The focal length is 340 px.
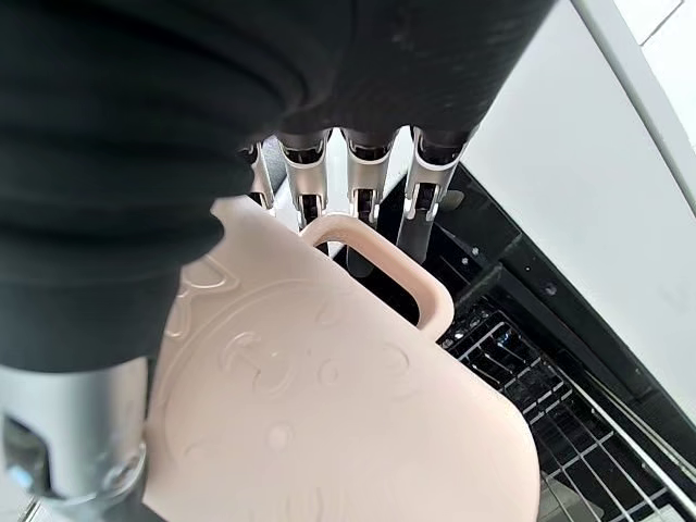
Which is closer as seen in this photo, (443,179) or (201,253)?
(201,253)

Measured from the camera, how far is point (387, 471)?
0.078 meters

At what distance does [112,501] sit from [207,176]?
64mm

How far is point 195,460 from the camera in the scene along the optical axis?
0.072m

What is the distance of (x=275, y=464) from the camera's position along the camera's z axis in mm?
73

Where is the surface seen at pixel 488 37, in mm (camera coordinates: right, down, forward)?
(26, -40, 57)

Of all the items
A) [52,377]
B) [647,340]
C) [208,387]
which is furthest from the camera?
[647,340]

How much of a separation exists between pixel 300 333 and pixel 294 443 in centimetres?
2.5

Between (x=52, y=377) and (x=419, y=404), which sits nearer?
(x=52, y=377)

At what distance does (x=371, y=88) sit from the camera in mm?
67

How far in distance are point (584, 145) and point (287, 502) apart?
10.45 inches

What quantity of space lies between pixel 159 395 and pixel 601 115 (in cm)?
28.1

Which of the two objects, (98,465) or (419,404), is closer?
(98,465)

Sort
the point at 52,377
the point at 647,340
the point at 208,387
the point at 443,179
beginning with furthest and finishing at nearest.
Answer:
the point at 647,340, the point at 443,179, the point at 208,387, the point at 52,377

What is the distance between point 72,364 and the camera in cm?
5.3

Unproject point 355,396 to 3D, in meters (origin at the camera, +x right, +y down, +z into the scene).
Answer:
(0.005, 0.028, 0.082)

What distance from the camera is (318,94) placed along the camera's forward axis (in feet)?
0.201

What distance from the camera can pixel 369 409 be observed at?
0.269ft

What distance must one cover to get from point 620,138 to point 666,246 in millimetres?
107

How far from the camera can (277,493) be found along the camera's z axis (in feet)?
0.236

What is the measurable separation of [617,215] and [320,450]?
0.284m

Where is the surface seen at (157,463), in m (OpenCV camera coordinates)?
(-0.037, 0.039, 0.072)

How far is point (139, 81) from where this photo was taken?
0.042 meters
